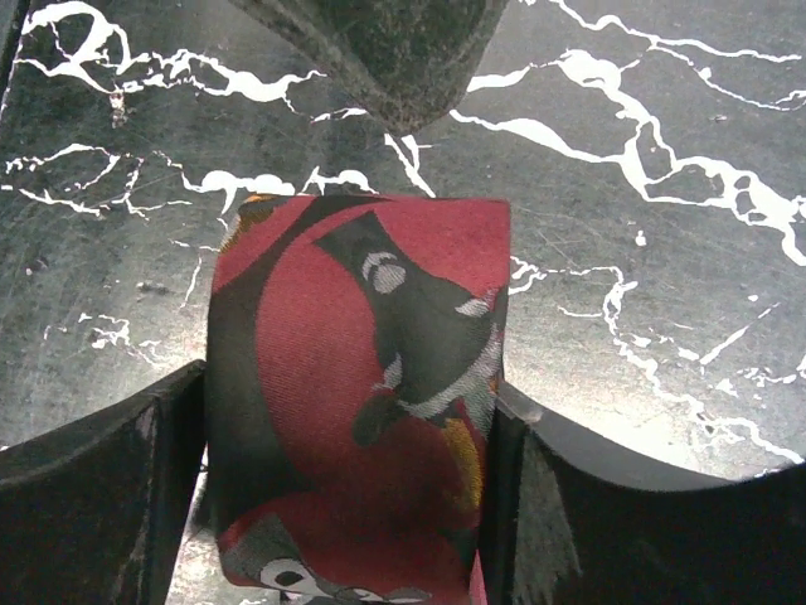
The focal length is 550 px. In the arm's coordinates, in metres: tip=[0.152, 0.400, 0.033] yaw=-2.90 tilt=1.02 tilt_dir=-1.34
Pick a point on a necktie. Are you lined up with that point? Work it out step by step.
Necktie: at (357, 315)
Where the gripper would land if lowered straight down: (331, 372)
Gap right in the picture ≈ 0.007 m
Gap up in the picture ≈ 0.010 m
Picture right, in the arm's axes = (cos(yaw), sin(yaw)) = (cos(-2.90), sin(-2.90)) = (-0.971, -0.239)
Picture up, in the arm's axes = (-sin(yaw), cos(yaw)) = (0.239, -0.971)
Move = gap right * picture right + gap up * picture up = 0.007 * (-0.971, -0.239) + 0.010 * (0.239, -0.971) = (-0.004, -0.011) m
New position = tip + move = (0.152, 0.400) + (-0.004, -0.011) = (0.148, 0.389) m
Distance to move = sqrt((-0.004)^2 + (-0.011)^2) = 0.012 m
Lined up (within 0.02 m)? 0.012 < 0.02, so yes
